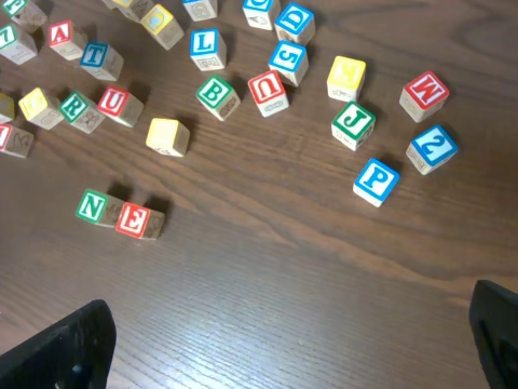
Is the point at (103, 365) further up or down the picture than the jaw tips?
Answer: Down
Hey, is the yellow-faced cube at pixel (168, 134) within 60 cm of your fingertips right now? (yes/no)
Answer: Yes
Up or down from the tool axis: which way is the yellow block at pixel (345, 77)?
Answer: Up
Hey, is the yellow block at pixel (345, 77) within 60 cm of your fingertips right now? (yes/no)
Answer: Yes
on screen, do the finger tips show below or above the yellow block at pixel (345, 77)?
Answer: Below
